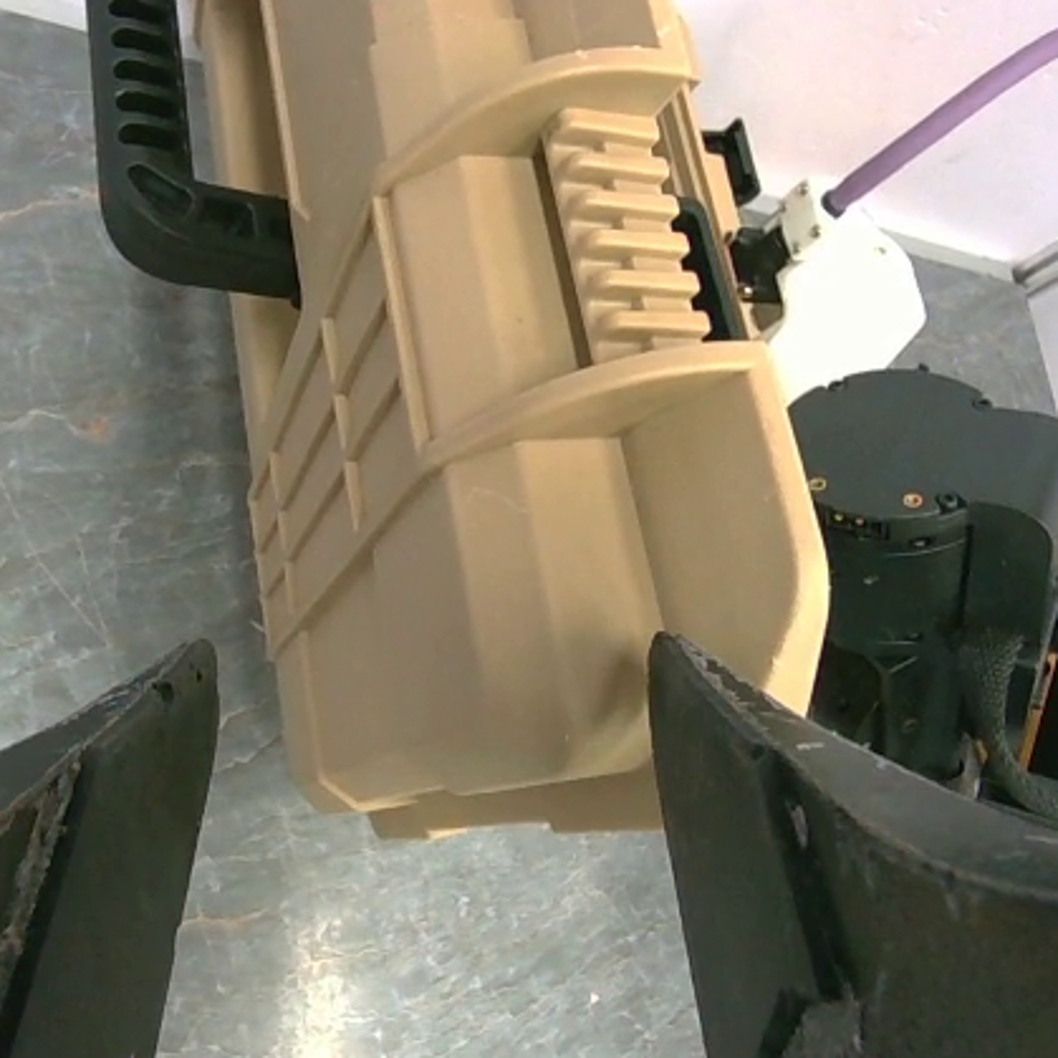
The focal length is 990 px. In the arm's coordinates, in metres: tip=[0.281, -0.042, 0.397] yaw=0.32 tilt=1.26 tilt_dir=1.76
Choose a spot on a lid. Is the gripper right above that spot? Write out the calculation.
Lid: at (506, 430)
Where the gripper would land: (128, 836)
Offset right in the picture ≈ 0.009 m
Offset up in the picture ≈ 0.036 m
Picture right, in the arm's axes = (cos(yaw), sin(yaw)) = (cos(0.32), sin(0.32)) = (0.949, 0.315)
Picture up, in the arm's axes = (-sin(yaw), cos(yaw)) = (-0.315, 0.949)
Move = offset right × picture right + offset up × picture up = 0.009 × (0.949, 0.315) + 0.036 × (-0.315, 0.949) = (-0.003, 0.037) m
New position = tip + move = (0.281, -0.042) + (-0.003, 0.037) = (0.278, -0.005) m
Distance to move = √((-0.003)² + 0.037²) = 0.037 m
Lined up (within 0.02 m)? 0.037 ≥ 0.02, so no
